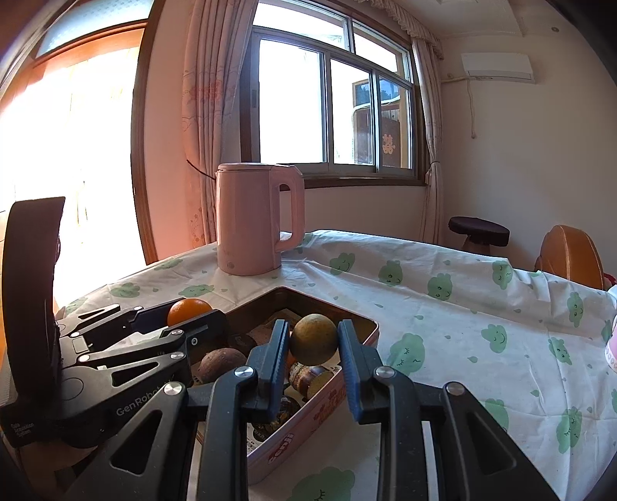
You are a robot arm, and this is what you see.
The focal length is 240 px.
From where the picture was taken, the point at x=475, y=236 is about 1.6 m away.
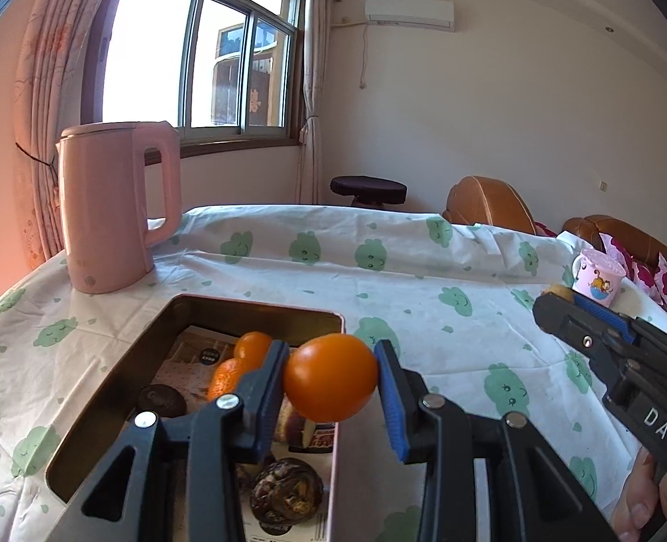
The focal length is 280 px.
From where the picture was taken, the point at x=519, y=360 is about 0.2 m away.
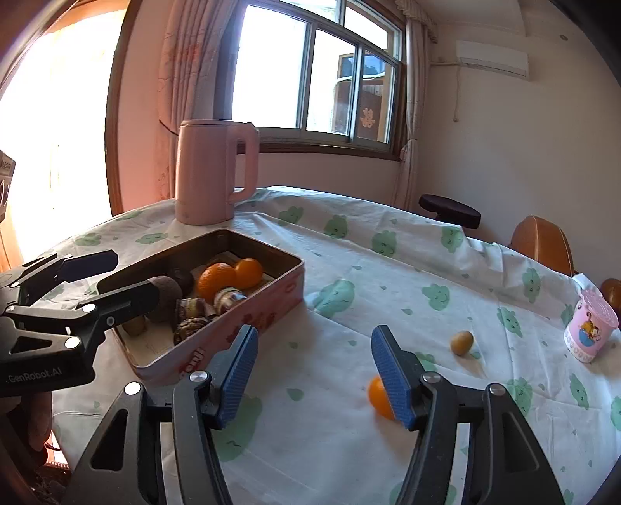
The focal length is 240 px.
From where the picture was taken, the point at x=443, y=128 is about 1.9 m away.
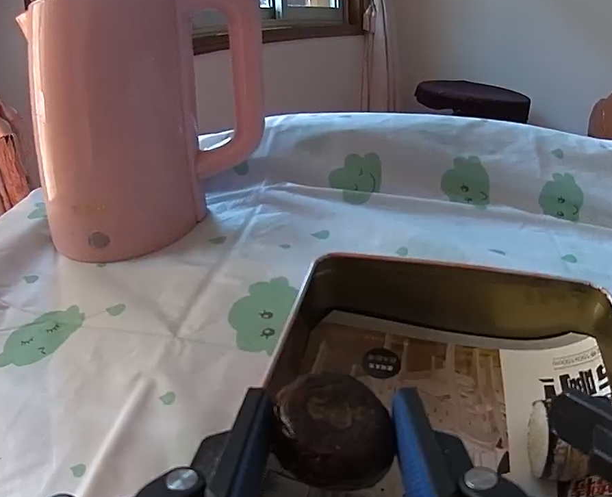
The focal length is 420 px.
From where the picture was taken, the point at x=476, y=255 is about 0.3 m away.
